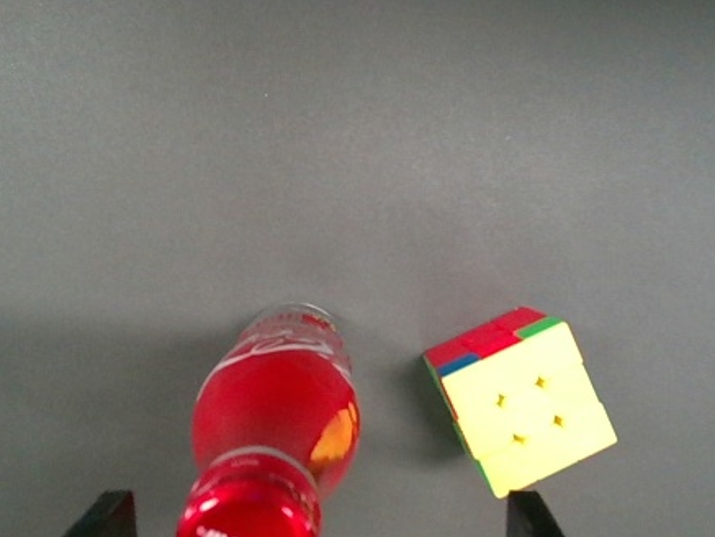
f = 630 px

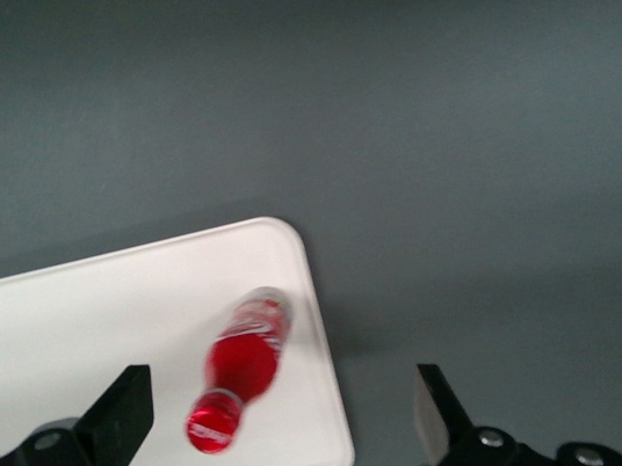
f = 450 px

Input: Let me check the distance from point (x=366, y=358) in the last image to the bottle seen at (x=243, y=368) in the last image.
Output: My estimate is 174 millimetres.
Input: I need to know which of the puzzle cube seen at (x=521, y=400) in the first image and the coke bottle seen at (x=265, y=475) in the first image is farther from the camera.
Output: Probably the puzzle cube.
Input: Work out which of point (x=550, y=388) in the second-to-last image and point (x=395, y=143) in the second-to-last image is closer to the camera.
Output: Looks like point (x=550, y=388) in the second-to-last image.
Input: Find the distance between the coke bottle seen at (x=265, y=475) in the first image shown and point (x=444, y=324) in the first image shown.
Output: Straight line: 185 millimetres.
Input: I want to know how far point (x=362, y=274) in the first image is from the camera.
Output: 300 millimetres, roughly.
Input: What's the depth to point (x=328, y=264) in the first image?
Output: The depth is 298 millimetres.
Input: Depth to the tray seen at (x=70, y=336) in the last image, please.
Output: 424 millimetres, roughly.
